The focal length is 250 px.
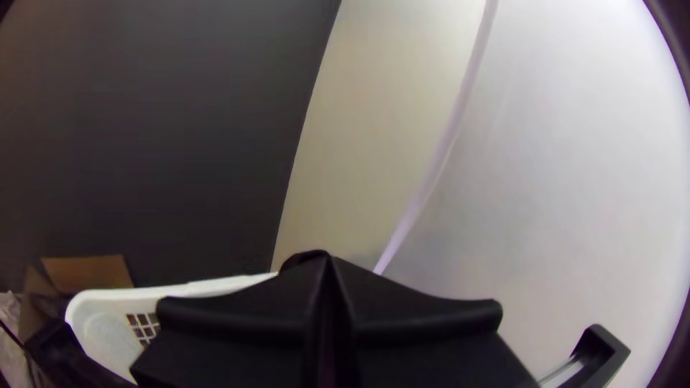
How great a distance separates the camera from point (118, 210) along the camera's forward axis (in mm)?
668

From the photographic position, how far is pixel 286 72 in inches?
29.44

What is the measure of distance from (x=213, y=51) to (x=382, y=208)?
0.672 metres

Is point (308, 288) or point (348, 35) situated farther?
point (348, 35)

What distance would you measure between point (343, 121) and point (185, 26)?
57.4 centimetres

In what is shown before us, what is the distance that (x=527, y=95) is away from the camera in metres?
0.317

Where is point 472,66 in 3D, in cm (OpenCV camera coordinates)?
(29.7, -27.1, 39.1)

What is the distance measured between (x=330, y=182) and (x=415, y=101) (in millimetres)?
387

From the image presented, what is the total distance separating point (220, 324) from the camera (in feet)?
0.121

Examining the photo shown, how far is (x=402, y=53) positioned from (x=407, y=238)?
46.5cm

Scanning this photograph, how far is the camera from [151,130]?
61.2 cm

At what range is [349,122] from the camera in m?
0.701

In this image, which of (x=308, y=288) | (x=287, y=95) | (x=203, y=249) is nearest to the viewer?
(x=308, y=288)

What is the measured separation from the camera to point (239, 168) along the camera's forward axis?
868 mm

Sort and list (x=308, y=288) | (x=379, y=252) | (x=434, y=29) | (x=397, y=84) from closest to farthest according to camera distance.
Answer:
(x=308, y=288)
(x=434, y=29)
(x=397, y=84)
(x=379, y=252)

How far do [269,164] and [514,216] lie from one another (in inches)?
32.29

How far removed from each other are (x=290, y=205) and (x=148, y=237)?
2.034 ft

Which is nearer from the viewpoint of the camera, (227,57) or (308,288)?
(308,288)

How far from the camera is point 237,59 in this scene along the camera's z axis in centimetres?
64.1

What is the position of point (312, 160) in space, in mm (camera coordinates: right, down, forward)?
(-55, -135, 874)

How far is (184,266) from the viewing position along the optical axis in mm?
958

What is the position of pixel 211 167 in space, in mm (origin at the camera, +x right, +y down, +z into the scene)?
(-411, -109, 806)
